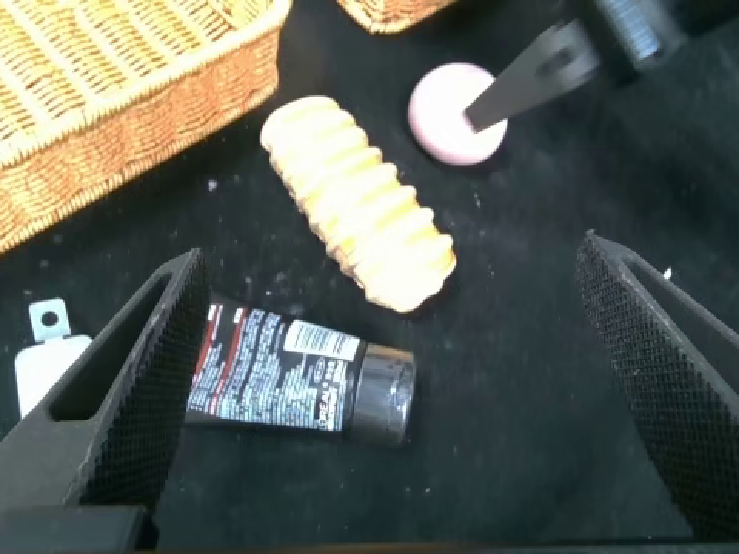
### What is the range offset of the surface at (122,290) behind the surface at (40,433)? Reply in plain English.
By about 0.199 m.

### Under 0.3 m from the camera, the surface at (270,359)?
yes

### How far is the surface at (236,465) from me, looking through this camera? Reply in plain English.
About 0.251 m.

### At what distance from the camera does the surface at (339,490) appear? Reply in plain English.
I'd estimate 0.258 m.

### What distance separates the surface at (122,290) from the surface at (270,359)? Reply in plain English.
They're about 0.094 m apart.

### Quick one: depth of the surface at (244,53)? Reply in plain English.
The surface at (244,53) sits about 0.284 m away.

